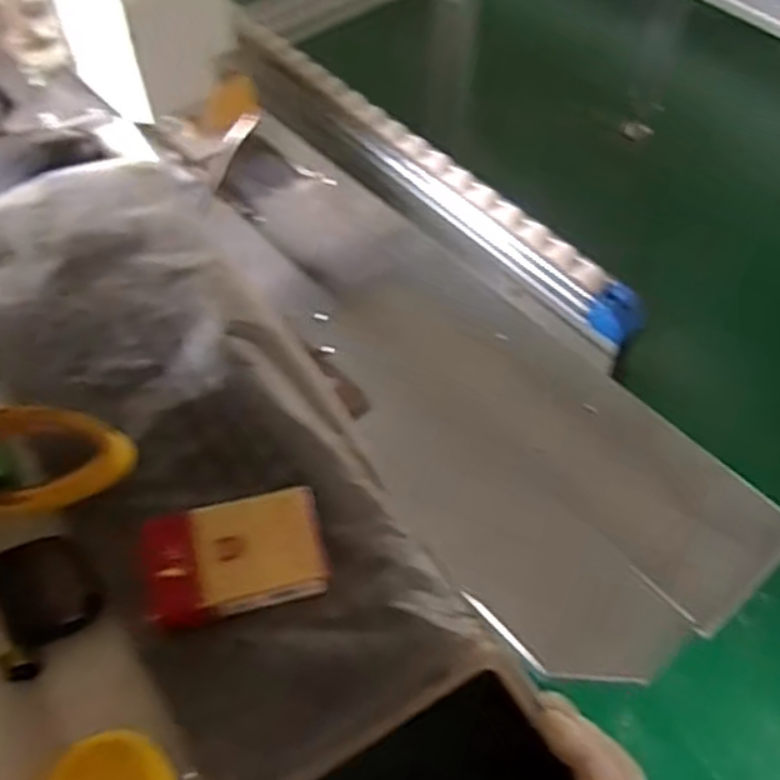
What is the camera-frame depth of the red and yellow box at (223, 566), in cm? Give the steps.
Edges: (143, 578), (322, 539)
Actual span parallel to the image plane ≈ 9.8 cm
Span in pixels = √((322 − 143)² + (578 − 539)²) = 183 px
Focal length ≈ 840 px
Distance from the camera = focal length × actual span ÷ span in pixels = 840 × 9.8 ÷ 183 = 45.0 cm
